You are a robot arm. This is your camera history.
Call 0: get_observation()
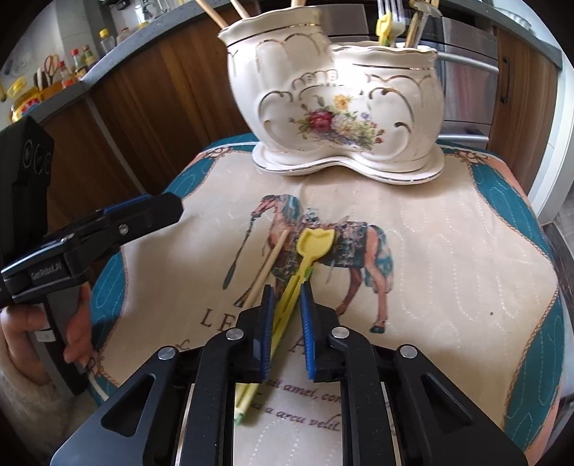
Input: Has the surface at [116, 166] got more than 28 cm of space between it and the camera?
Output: yes
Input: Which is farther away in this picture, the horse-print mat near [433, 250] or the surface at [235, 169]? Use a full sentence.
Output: Depth comparison of the horse-print mat near [433, 250] and the surface at [235, 169]: the farther is the surface at [235, 169].
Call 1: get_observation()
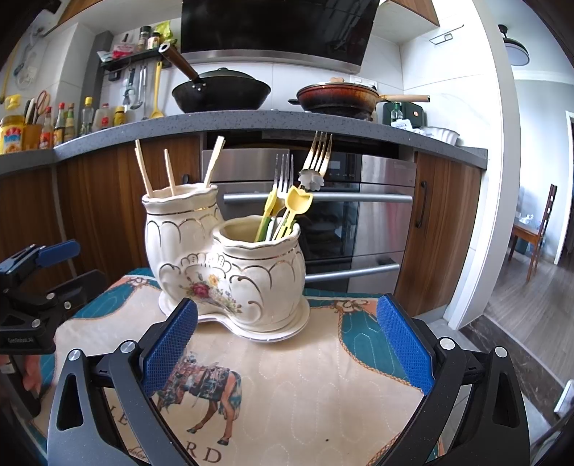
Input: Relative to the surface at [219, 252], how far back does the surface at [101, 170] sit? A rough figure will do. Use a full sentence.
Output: The surface at [101, 170] is more remote from the camera than the surface at [219, 252] by 21 cm.
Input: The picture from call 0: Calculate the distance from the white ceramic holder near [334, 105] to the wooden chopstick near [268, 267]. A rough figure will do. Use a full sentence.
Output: The straight-line distance between the white ceramic holder near [334, 105] and the wooden chopstick near [268, 267] is 12 cm.
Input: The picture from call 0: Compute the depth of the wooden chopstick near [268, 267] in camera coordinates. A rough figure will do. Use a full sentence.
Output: The distance from the camera to the wooden chopstick near [268, 267] is 15 cm.
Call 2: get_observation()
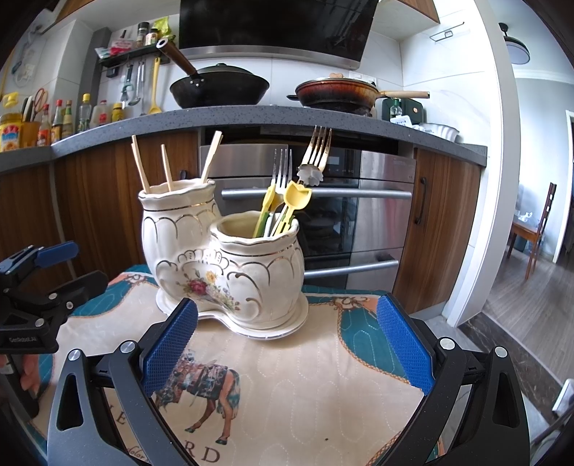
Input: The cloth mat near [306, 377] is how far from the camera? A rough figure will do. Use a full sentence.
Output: The range from the camera to the cloth mat near [306, 377] is 17 cm.
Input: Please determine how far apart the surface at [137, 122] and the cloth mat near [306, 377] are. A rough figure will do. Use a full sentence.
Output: Between the surface at [137, 122] and the cloth mat near [306, 377], the distance is 54 cm.
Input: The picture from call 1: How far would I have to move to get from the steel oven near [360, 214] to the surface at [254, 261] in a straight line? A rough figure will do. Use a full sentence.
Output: The distance from the steel oven near [360, 214] to the surface at [254, 261] is 47 cm.
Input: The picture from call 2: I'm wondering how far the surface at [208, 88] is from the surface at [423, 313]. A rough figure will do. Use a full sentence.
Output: The distance separating the surface at [423, 313] and the surface at [208, 88] is roughly 123 cm.
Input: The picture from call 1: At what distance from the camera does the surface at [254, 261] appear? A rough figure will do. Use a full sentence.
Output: The z-distance from the camera to the surface at [254, 261] is 18 cm.
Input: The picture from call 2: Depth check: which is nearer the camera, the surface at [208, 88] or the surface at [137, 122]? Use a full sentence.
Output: When the surface at [208, 88] and the surface at [137, 122] are compared by distance to the camera, the closer is the surface at [137, 122].
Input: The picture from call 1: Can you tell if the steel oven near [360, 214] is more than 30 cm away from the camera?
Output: yes
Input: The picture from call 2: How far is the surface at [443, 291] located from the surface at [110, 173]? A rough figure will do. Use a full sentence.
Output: The distance of the surface at [443, 291] from the surface at [110, 173] is about 131 cm.
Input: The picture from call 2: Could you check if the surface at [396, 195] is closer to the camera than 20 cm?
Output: no
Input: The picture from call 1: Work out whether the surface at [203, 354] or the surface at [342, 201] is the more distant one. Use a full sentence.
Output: As for the surface at [203, 354] and the surface at [342, 201], the farther away is the surface at [342, 201].
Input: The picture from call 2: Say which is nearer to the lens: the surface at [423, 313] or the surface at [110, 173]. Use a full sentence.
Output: Between the surface at [423, 313] and the surface at [110, 173], the one more in the foreground is the surface at [110, 173].
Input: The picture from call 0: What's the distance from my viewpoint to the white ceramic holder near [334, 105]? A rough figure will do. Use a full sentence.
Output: The distance between the lens and the white ceramic holder near [334, 105] is 13 cm.
